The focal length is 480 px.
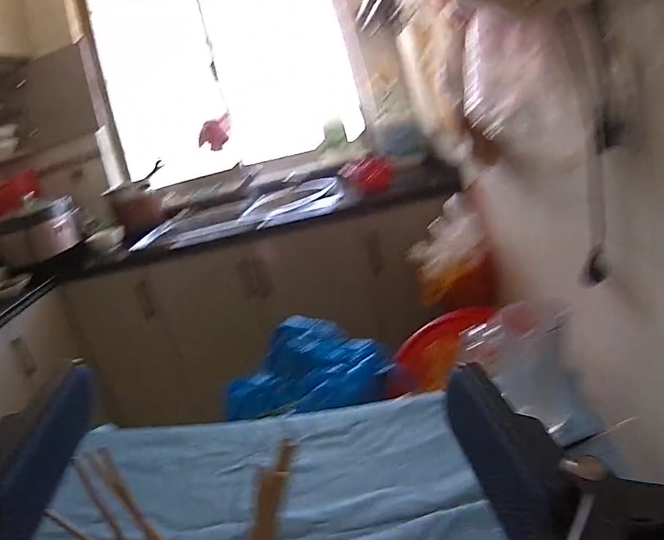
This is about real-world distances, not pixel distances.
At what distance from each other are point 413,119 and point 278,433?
144.2 centimetres

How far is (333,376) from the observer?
841 millimetres

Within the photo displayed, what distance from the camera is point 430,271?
1.283 m

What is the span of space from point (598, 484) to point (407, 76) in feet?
5.935

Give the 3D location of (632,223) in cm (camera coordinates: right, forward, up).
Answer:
(40.3, 54.8, 5.2)

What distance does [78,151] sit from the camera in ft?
6.237

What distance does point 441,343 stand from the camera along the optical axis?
1.009 m

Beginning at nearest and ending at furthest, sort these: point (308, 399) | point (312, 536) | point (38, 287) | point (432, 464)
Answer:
point (312, 536) < point (432, 464) < point (308, 399) < point (38, 287)

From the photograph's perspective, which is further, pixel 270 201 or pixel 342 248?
pixel 270 201

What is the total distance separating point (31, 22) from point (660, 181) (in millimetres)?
2381

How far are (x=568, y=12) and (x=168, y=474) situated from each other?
2.664ft

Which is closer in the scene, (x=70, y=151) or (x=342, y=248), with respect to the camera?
(x=342, y=248)

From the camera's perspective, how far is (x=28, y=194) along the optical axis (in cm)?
160.5

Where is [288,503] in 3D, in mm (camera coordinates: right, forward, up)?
(-41, 496, -264)

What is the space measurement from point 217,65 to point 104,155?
2.123 feet

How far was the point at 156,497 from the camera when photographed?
0.525 meters

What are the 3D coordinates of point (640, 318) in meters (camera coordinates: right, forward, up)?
(0.429, 0.564, -0.075)

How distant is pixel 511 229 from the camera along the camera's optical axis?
3.500 ft

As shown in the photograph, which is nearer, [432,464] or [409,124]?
[432,464]

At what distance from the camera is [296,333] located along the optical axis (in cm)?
104.0

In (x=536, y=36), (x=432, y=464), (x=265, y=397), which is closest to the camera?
(x=432, y=464)

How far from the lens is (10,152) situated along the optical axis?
173.0 cm

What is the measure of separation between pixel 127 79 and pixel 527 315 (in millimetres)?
2030
